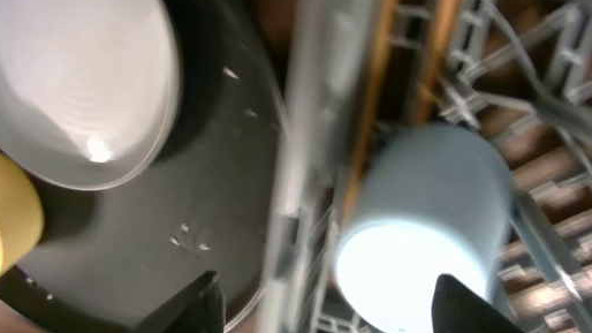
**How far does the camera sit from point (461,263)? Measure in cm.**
12cm

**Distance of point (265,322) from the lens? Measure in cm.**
17cm

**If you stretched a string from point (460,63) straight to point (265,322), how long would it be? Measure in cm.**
16cm

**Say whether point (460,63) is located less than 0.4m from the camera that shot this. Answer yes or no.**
Yes

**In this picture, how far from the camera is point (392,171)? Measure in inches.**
6in

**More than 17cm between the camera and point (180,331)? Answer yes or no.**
No

